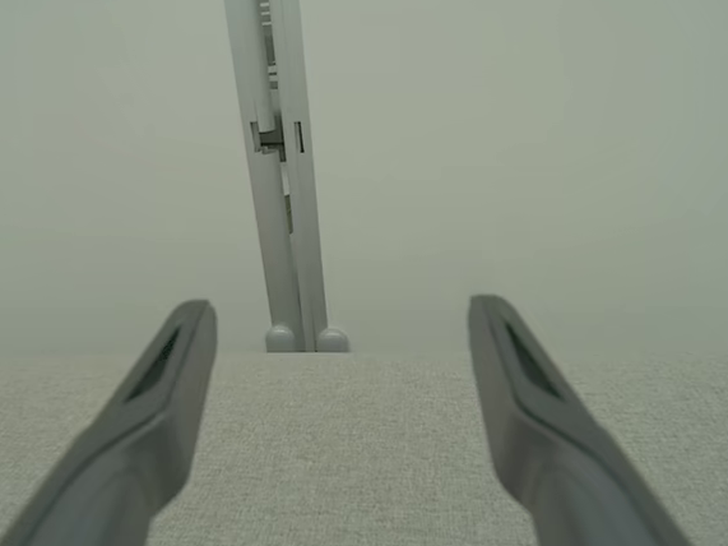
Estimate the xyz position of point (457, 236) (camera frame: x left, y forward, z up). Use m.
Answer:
(-0.109, 0.755, 0.043)

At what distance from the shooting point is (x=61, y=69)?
2.367 ft

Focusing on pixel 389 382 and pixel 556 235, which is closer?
pixel 389 382

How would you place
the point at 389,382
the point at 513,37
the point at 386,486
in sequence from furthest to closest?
the point at 513,37, the point at 389,382, the point at 386,486

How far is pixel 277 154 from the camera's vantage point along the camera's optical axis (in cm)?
74.7

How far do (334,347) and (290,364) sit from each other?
1.085 ft

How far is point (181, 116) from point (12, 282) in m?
0.350

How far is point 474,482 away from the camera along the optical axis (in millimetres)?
338

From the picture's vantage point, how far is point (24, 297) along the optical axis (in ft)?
2.763

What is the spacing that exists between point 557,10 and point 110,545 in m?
0.699

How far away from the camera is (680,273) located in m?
0.754

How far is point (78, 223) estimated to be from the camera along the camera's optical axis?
795mm

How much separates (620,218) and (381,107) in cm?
29.8

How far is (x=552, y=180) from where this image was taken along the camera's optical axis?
0.723 meters

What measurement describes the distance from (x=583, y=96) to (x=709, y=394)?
38.1 cm

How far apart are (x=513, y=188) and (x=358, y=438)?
0.438m

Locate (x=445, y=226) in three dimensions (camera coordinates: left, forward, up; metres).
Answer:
(-0.096, 0.751, 0.055)

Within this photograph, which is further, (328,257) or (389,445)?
(328,257)

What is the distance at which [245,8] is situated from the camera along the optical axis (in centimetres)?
68.5

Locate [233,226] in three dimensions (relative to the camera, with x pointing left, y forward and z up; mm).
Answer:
(164, 783, 58)

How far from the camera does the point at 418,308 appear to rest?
794mm

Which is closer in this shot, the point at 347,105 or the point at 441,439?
the point at 441,439

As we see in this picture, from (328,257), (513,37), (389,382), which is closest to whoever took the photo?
(389,382)
